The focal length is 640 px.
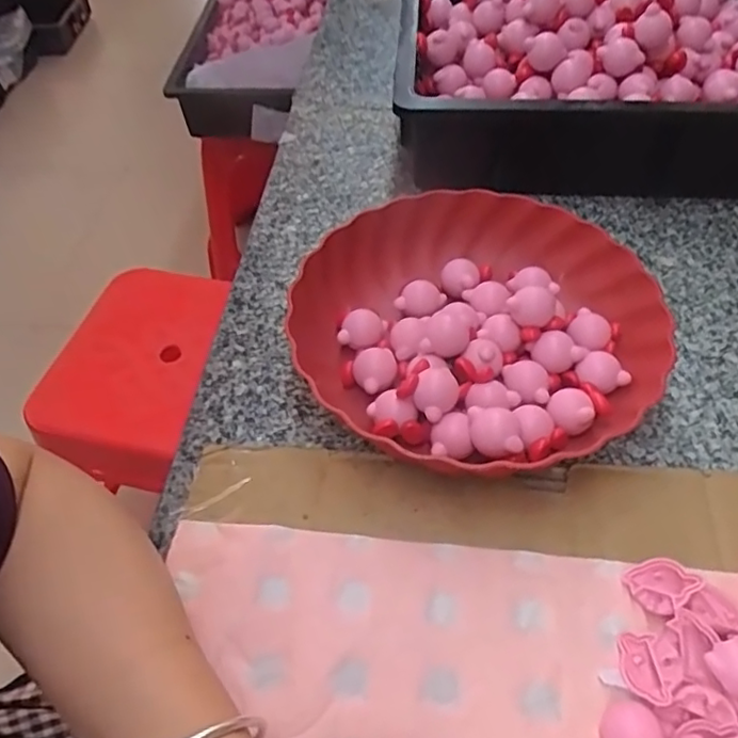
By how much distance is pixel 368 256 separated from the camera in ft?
1.586

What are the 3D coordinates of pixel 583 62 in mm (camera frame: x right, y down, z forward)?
(175, -249, 523)

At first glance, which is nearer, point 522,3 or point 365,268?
point 365,268

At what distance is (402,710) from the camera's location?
30.9cm

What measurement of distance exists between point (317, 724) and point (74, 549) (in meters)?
0.141

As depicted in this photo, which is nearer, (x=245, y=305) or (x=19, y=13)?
(x=245, y=305)

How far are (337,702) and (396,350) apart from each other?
21.4cm

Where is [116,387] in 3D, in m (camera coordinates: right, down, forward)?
(-0.306, 0.023, 0.780)

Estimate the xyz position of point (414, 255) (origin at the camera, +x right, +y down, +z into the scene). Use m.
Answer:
(0.035, -0.088, 0.499)

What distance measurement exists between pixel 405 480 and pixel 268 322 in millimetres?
165

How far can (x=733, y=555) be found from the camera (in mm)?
356

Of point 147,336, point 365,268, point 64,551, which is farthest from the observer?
point 147,336

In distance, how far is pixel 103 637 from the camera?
0.871 ft

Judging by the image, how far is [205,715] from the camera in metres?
0.249

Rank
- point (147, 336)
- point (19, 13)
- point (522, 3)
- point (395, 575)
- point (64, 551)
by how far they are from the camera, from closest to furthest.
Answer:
1. point (64, 551)
2. point (395, 575)
3. point (522, 3)
4. point (147, 336)
5. point (19, 13)

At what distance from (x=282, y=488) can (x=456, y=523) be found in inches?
4.11

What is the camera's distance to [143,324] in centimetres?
81.8

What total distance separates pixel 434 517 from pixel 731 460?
19.2 centimetres

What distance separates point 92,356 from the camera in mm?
780

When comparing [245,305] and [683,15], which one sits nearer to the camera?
[245,305]

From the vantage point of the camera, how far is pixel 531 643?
1.081ft

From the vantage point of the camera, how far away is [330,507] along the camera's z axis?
37.6 centimetres

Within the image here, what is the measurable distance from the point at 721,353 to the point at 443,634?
285 mm
